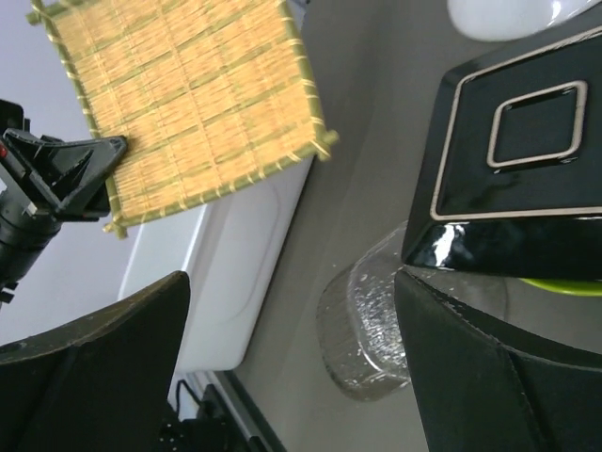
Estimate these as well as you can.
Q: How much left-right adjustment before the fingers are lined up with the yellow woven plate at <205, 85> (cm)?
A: 7.5 centimetres left
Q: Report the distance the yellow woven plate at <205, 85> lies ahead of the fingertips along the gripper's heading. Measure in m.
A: Approx. 0.207 metres
